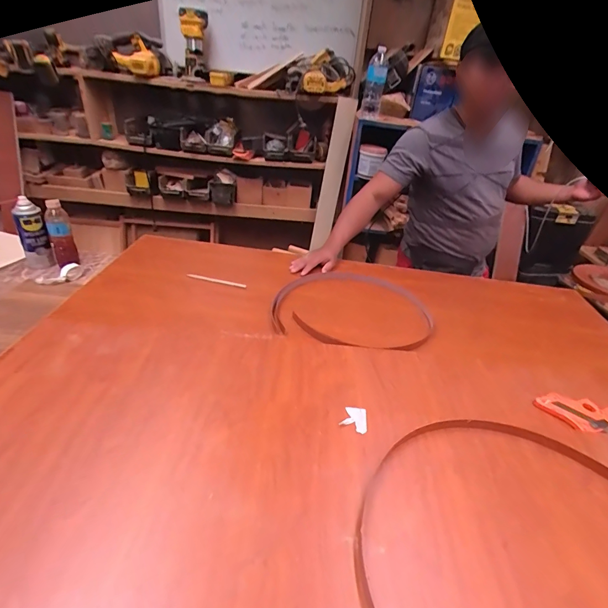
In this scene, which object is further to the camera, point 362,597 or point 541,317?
point 541,317

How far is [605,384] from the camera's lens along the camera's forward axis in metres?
0.820

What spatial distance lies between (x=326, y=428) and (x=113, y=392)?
360 millimetres

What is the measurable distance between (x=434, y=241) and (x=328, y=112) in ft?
2.952

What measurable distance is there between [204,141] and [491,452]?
1.755 meters

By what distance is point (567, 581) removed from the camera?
17.16 inches

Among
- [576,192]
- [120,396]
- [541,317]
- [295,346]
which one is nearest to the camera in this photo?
[120,396]

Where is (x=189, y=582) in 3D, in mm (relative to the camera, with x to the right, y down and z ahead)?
(-125, 305, 409)

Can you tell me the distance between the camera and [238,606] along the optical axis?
0.398 m

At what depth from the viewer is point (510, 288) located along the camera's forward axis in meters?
1.161

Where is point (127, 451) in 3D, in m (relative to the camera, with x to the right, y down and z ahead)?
(-0.254, 0.212, 0.538)

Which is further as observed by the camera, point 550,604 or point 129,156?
point 129,156

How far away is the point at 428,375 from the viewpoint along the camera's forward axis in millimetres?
778

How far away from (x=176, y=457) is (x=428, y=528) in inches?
13.79

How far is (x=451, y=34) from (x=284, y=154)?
33.41 inches

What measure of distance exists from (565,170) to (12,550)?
2623 mm

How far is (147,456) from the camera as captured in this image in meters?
0.531

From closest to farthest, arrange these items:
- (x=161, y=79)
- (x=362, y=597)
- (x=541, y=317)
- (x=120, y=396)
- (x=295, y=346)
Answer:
1. (x=362, y=597)
2. (x=120, y=396)
3. (x=295, y=346)
4. (x=541, y=317)
5. (x=161, y=79)

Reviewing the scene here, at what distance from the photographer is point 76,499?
18.68 inches

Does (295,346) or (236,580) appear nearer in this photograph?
(236,580)

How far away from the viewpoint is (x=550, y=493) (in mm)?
527

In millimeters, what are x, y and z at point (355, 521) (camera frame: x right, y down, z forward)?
(66, 276, 474)

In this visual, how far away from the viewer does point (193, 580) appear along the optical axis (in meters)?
0.411
